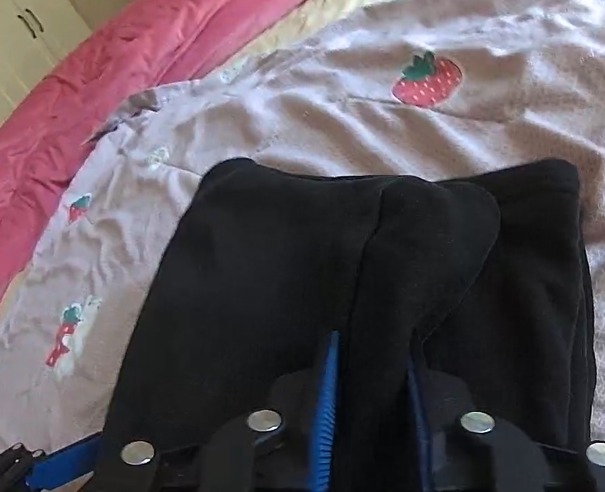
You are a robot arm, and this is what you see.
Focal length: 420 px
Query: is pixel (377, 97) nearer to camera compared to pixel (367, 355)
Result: No.
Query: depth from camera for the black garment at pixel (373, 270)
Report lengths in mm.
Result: 131
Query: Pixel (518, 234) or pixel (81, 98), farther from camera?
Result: pixel (81, 98)
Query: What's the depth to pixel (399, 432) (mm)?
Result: 101
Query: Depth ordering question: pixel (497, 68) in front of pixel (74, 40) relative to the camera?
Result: Yes.
